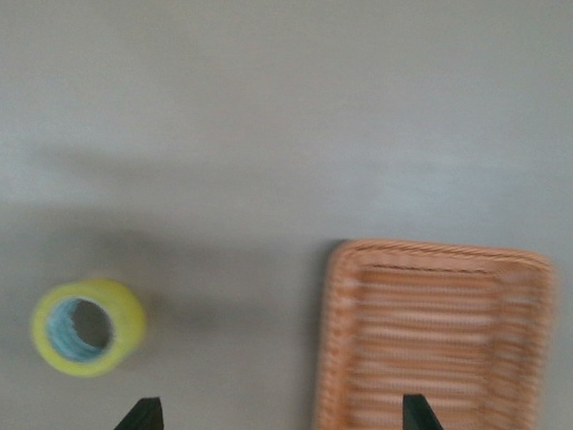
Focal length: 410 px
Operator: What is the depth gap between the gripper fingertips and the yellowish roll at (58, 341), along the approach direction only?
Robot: ~0.298 metres
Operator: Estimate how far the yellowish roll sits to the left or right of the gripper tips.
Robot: 0.277 metres left
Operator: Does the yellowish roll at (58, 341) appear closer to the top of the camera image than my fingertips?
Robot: yes
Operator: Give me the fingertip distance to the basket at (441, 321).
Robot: ~0.377 metres
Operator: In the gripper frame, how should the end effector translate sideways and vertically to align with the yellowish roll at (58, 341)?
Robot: 0.277 metres left; 0.076 metres down
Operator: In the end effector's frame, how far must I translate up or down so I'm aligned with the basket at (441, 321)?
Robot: 0.061 metres down
